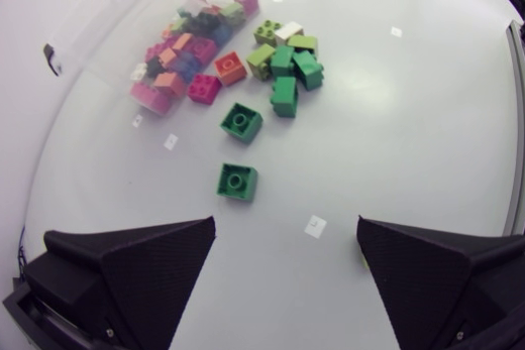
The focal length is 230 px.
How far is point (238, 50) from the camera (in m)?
0.283
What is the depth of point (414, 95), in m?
0.230
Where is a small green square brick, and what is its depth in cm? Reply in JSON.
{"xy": [237, 181], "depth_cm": 22.4}
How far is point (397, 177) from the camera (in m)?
0.210
